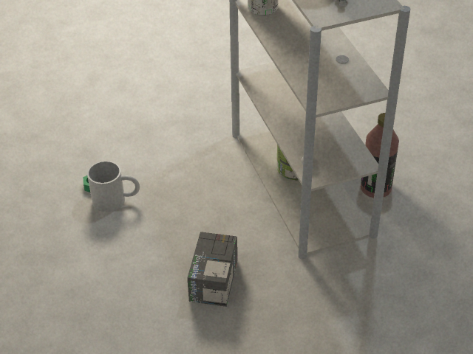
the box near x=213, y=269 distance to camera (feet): 5.5
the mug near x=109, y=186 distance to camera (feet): 6.0
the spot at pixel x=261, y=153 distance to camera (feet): 6.6
